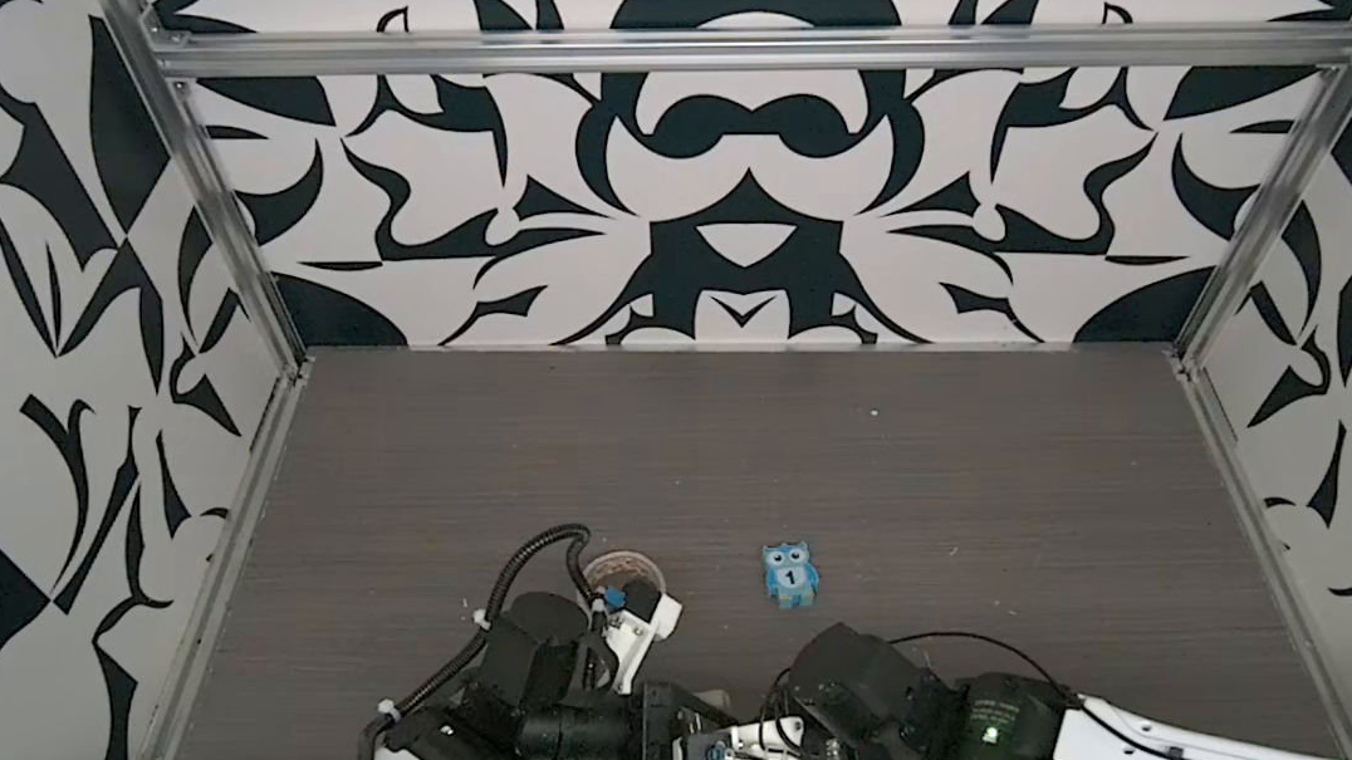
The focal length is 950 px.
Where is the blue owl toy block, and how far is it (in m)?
(789, 570), 1.004 m
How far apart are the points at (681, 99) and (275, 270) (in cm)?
55.4
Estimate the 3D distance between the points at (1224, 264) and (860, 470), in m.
0.518
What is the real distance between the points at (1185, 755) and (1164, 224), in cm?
82.5
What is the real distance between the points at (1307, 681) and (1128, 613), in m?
0.178
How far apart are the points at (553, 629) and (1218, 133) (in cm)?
89.9
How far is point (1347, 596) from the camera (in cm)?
98.5
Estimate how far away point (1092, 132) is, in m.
1.035
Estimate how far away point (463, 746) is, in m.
0.644
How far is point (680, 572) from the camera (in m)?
1.005
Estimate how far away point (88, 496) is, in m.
0.879
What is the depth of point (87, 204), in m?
0.881
